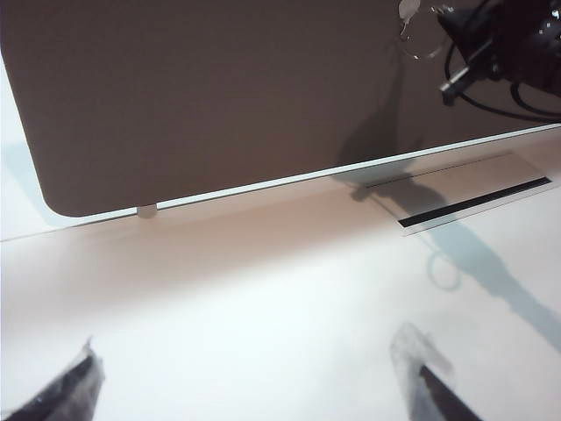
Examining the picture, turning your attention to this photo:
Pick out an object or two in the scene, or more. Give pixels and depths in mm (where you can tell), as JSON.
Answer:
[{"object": "hook", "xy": [408, 11]}, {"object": "earring", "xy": [425, 42], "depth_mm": 510}, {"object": "black band", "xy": [473, 202]}]

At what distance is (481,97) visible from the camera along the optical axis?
656 mm

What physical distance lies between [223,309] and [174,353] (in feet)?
0.21

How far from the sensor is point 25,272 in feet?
1.33

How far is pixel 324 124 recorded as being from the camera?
0.52 meters

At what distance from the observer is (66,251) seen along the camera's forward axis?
1.421ft

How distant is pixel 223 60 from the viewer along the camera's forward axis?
0.39 m

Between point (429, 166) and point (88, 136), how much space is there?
21.33 inches

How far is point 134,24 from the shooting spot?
333 mm

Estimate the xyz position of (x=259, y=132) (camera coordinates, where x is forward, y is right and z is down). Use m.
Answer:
(0.478, -0.035, -0.095)

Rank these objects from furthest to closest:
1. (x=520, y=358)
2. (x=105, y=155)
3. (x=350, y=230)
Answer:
(x=350, y=230) → (x=520, y=358) → (x=105, y=155)

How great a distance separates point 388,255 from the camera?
51.4 centimetres

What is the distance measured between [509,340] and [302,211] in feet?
0.94

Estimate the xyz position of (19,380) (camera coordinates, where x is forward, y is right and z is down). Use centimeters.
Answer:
(32.9, -22.2, 14.0)

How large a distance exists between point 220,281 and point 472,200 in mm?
433

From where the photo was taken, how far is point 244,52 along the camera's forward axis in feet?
1.31

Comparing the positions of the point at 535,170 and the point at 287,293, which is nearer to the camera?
the point at 287,293

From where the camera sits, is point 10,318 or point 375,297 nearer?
point 10,318
